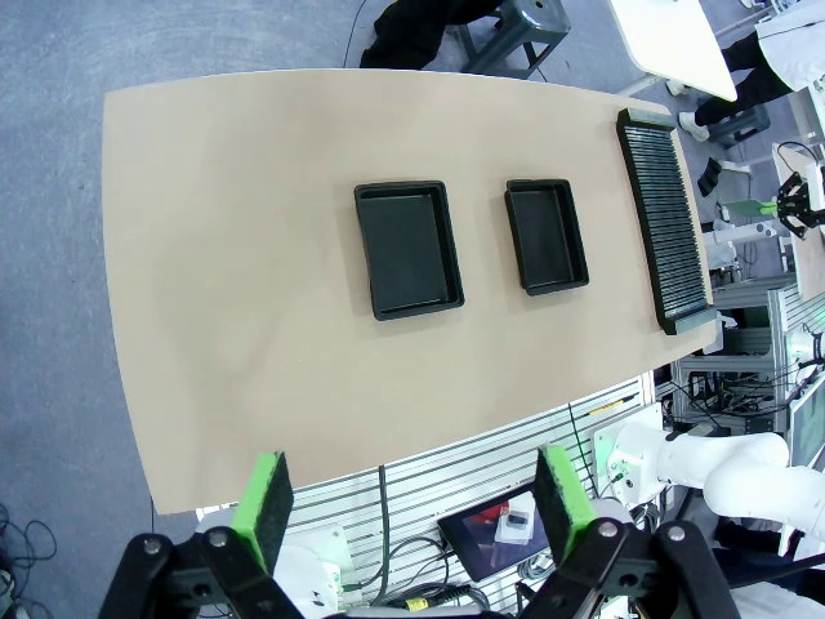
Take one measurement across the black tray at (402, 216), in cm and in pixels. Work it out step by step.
Actual span ≈ 19.0 cm
Edge pixels: (398, 183), (420, 314)
Span in pixels = √((420 − 398)² + (314 − 183)²) = 133 px
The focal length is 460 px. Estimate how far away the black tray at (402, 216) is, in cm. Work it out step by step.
Distance = focal length × actual span / span in pixels = 460 × 19.0 / 133 = 65.7 cm
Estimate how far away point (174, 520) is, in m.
1.269
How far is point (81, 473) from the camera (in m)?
1.155
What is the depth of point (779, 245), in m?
2.829
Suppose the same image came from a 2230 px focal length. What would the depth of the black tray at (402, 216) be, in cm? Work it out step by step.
Distance = focal length × actual span / span in pixels = 2230 × 19.0 / 133 = 318.6 cm
